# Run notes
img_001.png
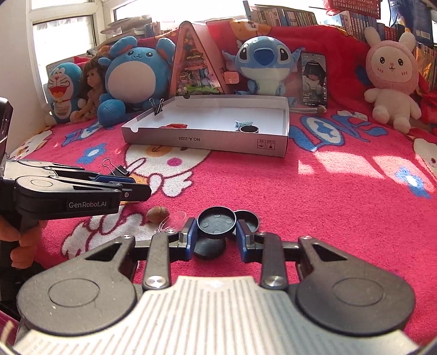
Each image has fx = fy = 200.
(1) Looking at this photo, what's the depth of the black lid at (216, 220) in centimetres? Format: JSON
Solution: {"estimate_cm": 15.6}
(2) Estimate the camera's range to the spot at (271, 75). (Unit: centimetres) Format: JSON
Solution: {"estimate_cm": 43.9}
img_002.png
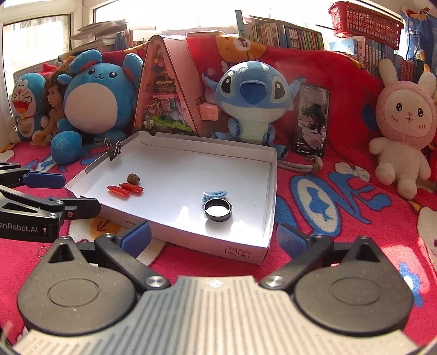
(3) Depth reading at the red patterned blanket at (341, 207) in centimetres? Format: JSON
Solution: {"estimate_cm": 27.8}
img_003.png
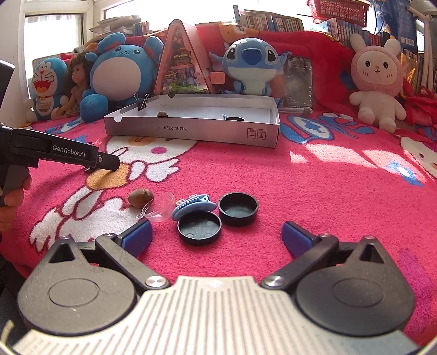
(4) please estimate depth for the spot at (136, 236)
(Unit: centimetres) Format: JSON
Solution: {"estimate_cm": 10.5}
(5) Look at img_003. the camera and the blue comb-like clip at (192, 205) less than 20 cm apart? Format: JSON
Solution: {"estimate": true}
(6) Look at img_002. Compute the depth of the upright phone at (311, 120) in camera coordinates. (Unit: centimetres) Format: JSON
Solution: {"estimate_cm": 41.0}
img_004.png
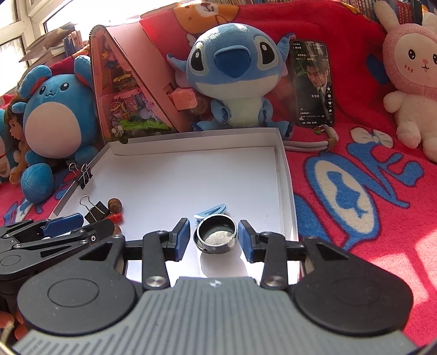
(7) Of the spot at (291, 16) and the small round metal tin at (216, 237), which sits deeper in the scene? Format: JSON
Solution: {"estimate": "spot at (291, 16)"}
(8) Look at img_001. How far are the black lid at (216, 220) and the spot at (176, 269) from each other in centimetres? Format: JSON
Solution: {"estimate_cm": 5.8}
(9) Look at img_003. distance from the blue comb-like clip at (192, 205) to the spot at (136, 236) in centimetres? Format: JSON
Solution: {"estimate_cm": 6.3}
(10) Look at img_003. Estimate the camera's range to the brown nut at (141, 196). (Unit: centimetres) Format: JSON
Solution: {"estimate_cm": 17.2}
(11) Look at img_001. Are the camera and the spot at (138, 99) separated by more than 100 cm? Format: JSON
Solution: {"estimate": false}
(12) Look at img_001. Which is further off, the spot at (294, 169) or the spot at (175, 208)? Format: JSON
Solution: {"estimate": "spot at (294, 169)"}
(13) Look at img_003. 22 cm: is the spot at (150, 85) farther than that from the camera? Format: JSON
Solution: {"estimate": true}
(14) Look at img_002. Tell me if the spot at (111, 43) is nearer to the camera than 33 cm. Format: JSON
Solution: {"estimate": false}
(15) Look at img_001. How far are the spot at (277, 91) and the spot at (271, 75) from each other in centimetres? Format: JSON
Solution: {"estimate_cm": 4.2}
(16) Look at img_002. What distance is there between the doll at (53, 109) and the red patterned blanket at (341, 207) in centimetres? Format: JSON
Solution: {"estimate_cm": 74.2}
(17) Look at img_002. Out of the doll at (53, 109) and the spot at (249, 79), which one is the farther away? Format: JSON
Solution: {"estimate": "doll at (53, 109)"}
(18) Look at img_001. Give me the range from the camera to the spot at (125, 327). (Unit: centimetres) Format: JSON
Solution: {"estimate_cm": 3.5}
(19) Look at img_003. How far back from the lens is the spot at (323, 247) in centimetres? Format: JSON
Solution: {"estimate_cm": 7.4}
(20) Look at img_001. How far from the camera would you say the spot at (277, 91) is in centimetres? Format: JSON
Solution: {"estimate_cm": 45.9}
